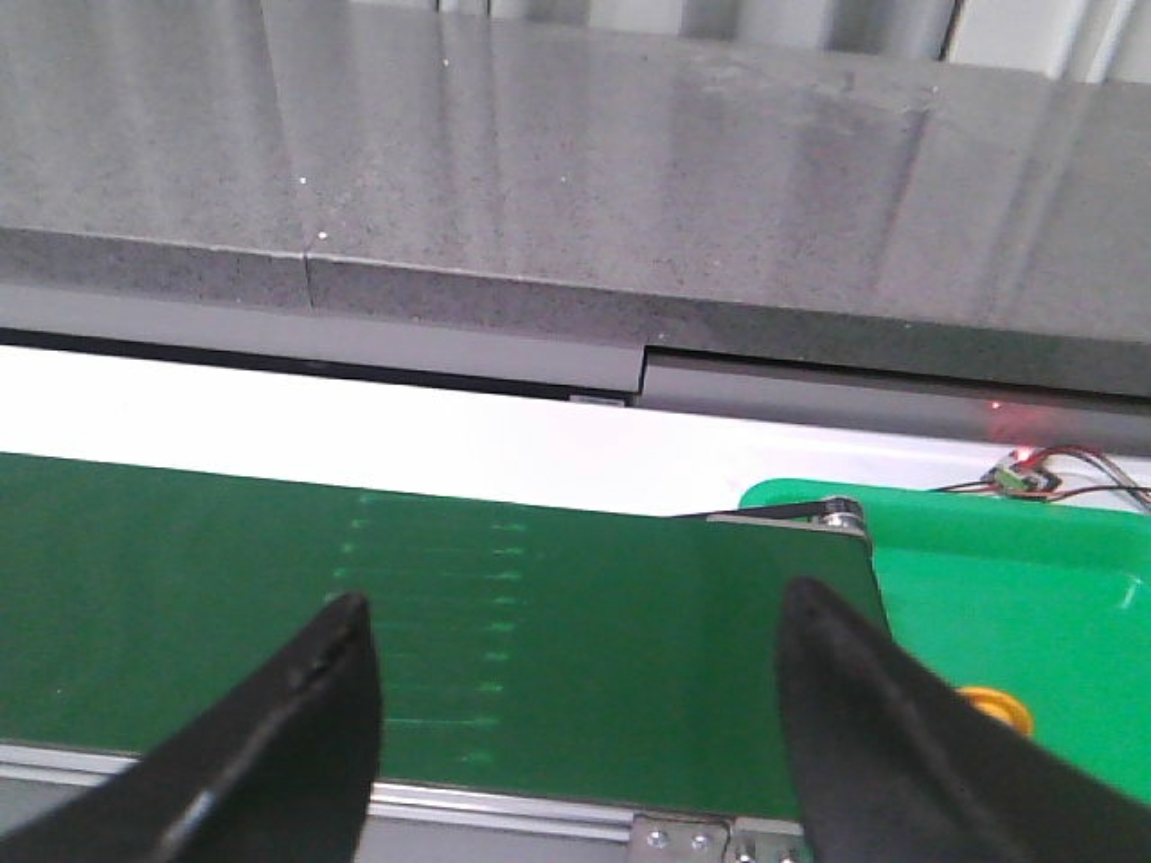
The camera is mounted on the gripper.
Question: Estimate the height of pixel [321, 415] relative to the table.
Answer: Roughly 0.0 centimeters.

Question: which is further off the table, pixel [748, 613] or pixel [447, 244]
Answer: Pixel [447, 244].

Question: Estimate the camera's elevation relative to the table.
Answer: Roughly 37.5 centimeters.

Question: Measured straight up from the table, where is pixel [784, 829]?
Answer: Roughly 7.5 centimeters.

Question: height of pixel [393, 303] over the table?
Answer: Roughly 6.6 centimeters.

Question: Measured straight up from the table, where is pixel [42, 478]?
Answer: Roughly 7.0 centimeters.

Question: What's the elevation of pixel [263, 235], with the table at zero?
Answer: Roughly 9.4 centimeters.

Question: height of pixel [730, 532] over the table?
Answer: Roughly 7.3 centimeters.

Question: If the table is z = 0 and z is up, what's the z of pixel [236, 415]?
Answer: Roughly 0.0 centimeters.

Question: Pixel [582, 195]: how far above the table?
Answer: Roughly 9.1 centimeters.

